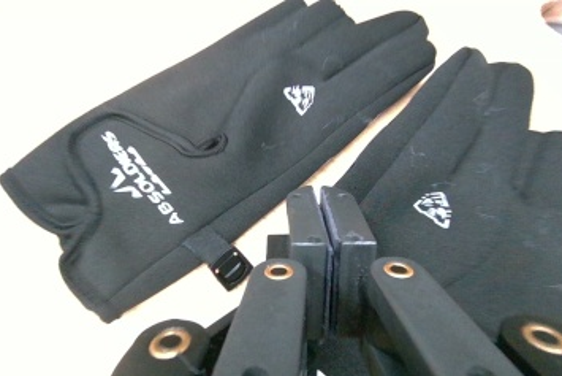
Does the glove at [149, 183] come after or before the image centre in a left-to-right scan?
A. after
B. before
B

If the robot kept only the right half of the image, would the glove still be visible?
A. no
B. yes
A

